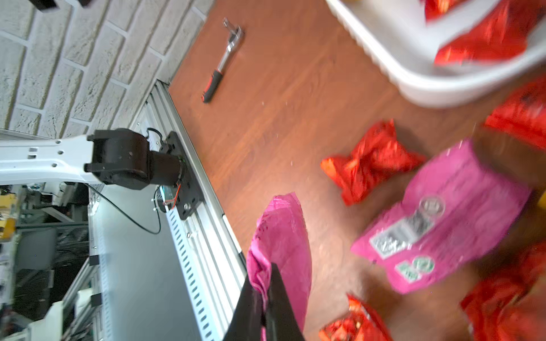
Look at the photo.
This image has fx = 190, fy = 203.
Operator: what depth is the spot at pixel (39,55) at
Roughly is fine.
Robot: about 412 mm
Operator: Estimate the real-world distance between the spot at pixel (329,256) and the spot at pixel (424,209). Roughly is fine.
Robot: about 108 mm
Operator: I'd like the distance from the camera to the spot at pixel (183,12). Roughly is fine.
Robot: about 487 mm
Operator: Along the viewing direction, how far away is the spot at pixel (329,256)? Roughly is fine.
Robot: about 222 mm
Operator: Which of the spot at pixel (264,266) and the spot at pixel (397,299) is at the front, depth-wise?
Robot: the spot at pixel (264,266)
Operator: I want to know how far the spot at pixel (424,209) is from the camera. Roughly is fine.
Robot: about 153 mm
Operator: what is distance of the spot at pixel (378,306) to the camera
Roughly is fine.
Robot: about 188 mm
